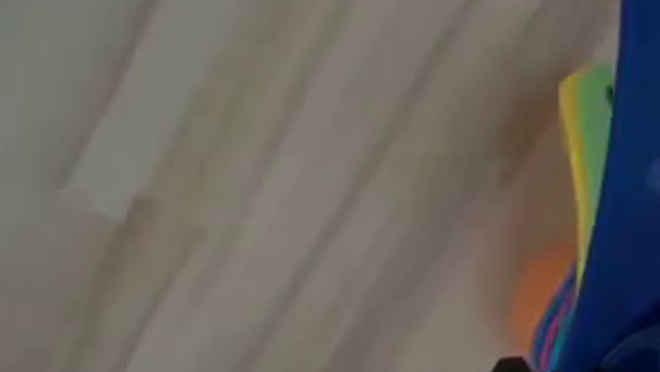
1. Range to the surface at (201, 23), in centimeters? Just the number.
27.8
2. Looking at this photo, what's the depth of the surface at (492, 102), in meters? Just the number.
0.278
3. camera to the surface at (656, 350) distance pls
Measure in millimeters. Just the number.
103
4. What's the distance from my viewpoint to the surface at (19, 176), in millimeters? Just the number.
288
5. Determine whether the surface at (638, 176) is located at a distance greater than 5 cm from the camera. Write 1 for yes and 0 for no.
1
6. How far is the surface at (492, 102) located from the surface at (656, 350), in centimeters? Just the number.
18.4
